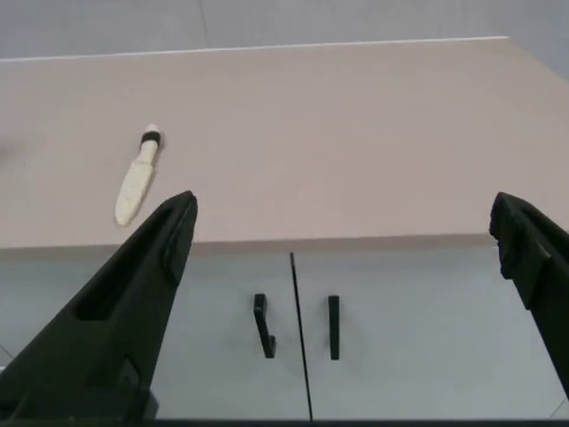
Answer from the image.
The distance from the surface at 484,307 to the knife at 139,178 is 16 inches.
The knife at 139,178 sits 17 inches from the camera.
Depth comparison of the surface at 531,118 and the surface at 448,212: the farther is the surface at 531,118.
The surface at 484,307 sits 17 inches from the camera.
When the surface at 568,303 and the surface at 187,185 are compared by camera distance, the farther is the surface at 187,185.
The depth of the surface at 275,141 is 19 inches.
